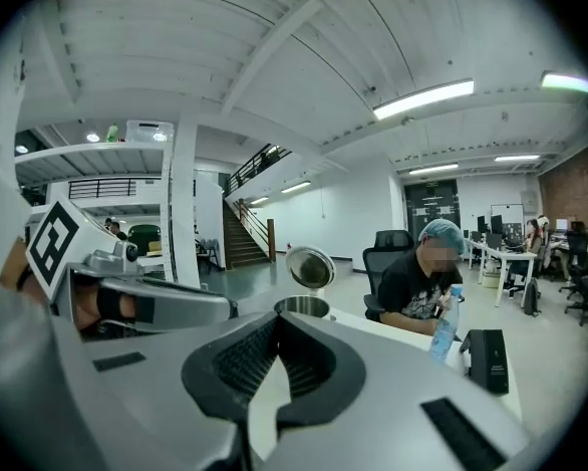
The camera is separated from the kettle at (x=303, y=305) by 38 cm.
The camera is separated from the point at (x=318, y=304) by 36 cm.
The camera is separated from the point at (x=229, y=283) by 271 cm.
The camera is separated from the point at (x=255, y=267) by 387 cm.
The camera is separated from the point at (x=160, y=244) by 91 cm.
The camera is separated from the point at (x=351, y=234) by 391 cm.
